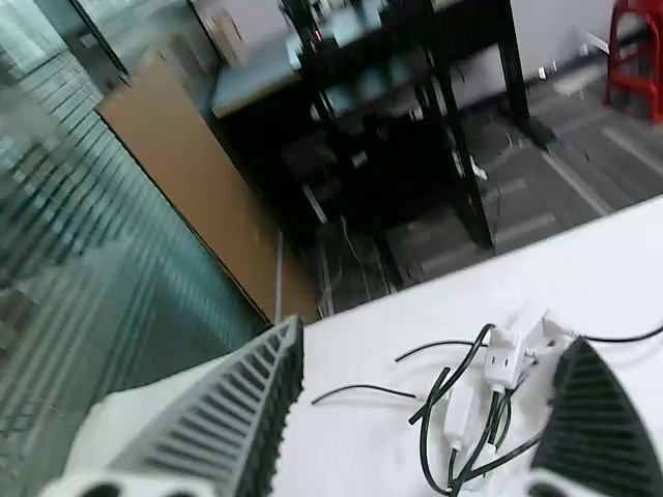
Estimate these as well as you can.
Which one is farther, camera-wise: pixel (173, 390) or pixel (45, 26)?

pixel (45, 26)

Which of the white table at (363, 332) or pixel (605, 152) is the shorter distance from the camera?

white table at (363, 332)

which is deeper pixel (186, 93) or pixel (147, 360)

pixel (186, 93)

